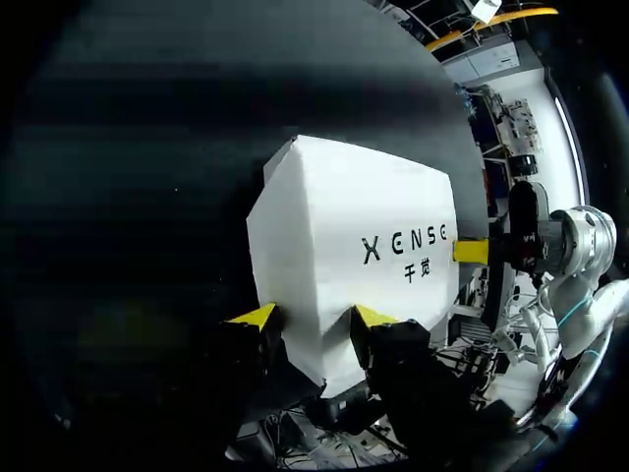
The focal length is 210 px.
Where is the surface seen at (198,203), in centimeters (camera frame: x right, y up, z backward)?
(-6.8, 1.6, -10.6)

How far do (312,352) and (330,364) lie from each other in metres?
0.013

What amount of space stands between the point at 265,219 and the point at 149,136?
95mm

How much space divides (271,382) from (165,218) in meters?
0.131

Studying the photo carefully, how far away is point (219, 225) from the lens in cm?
11.3

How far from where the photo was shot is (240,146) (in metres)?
0.120

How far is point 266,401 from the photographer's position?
0.381ft

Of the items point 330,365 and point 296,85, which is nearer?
point 330,365

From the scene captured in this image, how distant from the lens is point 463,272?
1.037ft

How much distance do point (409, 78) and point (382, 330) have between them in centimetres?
38.6

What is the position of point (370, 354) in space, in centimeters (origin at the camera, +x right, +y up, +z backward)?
(2.3, -5.2, -7.4)

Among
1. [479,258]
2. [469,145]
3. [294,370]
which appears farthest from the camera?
[469,145]

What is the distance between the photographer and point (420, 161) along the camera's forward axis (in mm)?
236

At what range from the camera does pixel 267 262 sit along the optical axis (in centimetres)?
11.3

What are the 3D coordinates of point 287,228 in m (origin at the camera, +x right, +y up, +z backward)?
(-0.014, 0.001, -0.104)

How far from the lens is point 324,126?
0.157 metres

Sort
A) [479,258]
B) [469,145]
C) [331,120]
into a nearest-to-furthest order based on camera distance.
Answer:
[331,120]
[479,258]
[469,145]

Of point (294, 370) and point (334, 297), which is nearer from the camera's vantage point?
point (334, 297)

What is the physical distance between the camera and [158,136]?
0.091 metres

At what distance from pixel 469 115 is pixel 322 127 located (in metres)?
4.073

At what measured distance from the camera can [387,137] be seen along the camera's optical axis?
0.661ft

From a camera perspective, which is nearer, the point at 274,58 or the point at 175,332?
the point at 175,332

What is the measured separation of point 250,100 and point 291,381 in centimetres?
21.2
